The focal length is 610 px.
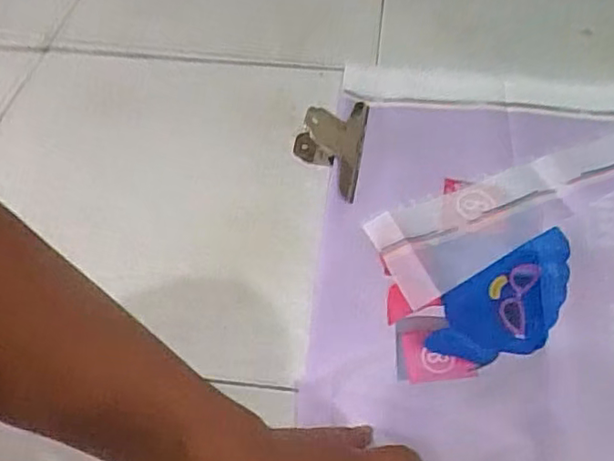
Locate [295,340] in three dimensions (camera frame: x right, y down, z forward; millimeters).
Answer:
(-9, 87, 484)

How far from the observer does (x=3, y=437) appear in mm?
444

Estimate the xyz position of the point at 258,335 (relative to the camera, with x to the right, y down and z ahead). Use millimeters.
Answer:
(-39, 84, 488)

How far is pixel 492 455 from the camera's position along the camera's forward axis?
417 millimetres

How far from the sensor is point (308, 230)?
56.6 centimetres

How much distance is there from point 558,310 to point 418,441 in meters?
0.15

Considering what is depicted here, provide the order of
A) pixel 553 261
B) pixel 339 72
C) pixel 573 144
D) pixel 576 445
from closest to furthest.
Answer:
pixel 576 445
pixel 553 261
pixel 573 144
pixel 339 72

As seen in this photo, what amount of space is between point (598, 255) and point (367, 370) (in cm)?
21.4

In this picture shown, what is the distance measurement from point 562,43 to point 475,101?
0.16 metres

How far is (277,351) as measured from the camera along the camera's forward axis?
48.1 centimetres

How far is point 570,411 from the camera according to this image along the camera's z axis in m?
0.43

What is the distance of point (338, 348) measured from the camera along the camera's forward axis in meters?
0.47

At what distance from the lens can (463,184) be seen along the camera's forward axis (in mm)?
582

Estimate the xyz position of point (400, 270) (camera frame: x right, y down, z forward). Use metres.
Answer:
(0.079, 0.034, 0.518)

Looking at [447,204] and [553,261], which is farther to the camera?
[447,204]

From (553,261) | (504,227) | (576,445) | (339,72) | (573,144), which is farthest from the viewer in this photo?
(339,72)

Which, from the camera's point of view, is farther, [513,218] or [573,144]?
[573,144]

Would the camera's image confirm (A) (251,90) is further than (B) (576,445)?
Yes

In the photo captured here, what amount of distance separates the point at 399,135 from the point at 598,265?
25.1 centimetres

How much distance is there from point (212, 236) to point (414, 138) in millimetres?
246

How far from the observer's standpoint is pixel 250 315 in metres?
0.50

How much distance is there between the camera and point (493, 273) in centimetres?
49.3

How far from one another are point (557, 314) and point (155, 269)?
334 mm
